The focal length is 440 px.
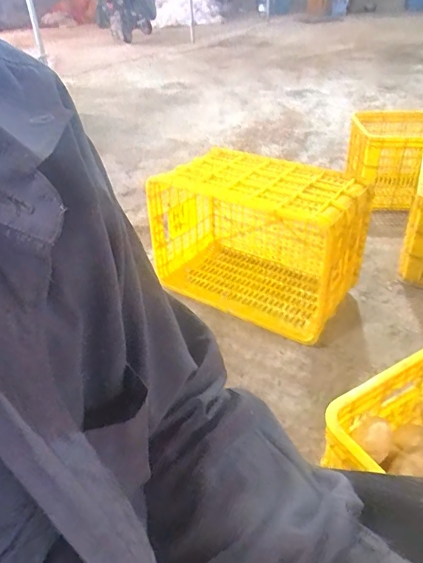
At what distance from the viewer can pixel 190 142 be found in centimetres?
273.6

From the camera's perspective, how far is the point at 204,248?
4.930ft

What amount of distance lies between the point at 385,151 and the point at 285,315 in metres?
0.938

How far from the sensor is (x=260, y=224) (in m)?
1.380

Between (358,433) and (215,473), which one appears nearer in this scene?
(215,473)

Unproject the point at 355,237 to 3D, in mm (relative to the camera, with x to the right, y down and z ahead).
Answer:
(377, -114, 1159)

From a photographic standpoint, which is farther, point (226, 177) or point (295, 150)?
point (295, 150)

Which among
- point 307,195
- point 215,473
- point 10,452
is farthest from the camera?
point 307,195

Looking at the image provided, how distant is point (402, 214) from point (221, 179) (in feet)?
2.939

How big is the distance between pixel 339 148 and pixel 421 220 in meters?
1.254

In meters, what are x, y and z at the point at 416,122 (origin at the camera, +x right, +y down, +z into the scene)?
(0.834, -0.647, 1.802)

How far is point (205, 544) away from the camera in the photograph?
0.298m

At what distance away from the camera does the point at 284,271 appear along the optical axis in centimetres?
139.0

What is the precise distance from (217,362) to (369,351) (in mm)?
859

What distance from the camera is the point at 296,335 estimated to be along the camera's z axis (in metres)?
1.157

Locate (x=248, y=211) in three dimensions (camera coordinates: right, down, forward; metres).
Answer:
(0.116, -0.219, 1.390)

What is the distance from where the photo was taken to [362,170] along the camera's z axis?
1.706 m

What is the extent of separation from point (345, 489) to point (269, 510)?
0.062 m

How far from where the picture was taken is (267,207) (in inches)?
41.53

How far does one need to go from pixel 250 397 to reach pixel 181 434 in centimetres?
7.7

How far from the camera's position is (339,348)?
115.5cm

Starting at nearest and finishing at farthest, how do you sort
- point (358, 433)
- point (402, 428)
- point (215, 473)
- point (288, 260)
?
point (215, 473)
point (358, 433)
point (402, 428)
point (288, 260)

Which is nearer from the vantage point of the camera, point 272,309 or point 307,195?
point 307,195
